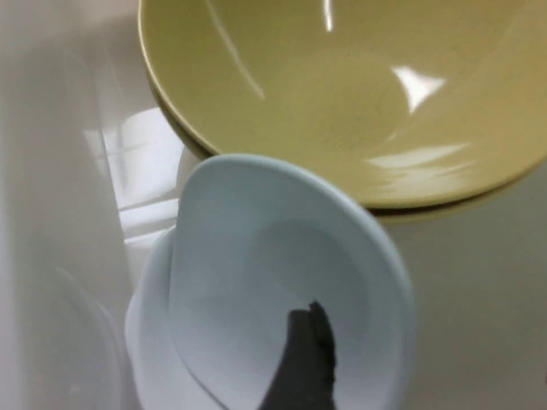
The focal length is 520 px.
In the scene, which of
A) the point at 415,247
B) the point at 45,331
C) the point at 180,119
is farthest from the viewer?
the point at 415,247

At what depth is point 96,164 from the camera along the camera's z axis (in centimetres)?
33.6

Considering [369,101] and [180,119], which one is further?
[369,101]

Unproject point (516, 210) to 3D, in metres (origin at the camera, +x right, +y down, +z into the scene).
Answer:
(0.153, 0.004, 0.335)

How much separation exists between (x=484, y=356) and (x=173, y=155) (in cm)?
22.8

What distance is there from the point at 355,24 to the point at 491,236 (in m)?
0.163

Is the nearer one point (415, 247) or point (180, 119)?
point (180, 119)

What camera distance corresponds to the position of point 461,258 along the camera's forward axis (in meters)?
0.320

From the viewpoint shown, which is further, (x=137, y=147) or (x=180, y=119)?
(x=137, y=147)

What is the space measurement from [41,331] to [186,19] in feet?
0.654

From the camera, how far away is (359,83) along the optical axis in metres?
0.333

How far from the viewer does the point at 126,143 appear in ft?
1.160

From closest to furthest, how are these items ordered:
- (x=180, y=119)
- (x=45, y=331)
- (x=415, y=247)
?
(x=45, y=331) < (x=180, y=119) < (x=415, y=247)

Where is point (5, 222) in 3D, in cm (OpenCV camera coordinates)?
(-10.0, 0.7, 19.0)

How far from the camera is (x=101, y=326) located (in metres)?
0.265

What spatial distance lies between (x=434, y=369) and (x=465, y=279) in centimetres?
5.8

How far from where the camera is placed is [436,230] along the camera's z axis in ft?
1.075

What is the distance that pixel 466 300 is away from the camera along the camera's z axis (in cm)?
30.9

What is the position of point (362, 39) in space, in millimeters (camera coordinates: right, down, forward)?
(59, -109, 347)

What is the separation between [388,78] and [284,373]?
0.890 ft

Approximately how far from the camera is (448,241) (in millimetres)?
325

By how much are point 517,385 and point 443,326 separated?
48mm

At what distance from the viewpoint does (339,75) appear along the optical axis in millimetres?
341
